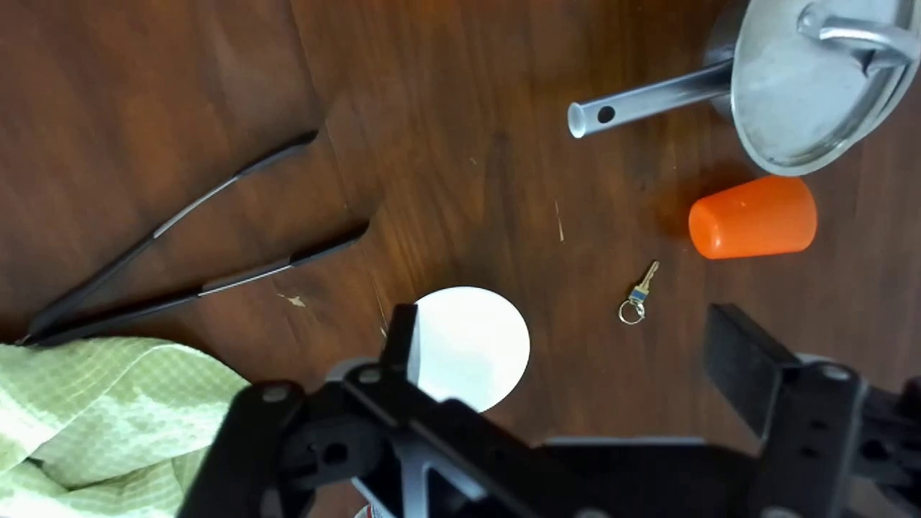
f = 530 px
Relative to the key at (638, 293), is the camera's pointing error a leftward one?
yes
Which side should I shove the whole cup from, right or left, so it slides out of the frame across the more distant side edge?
right
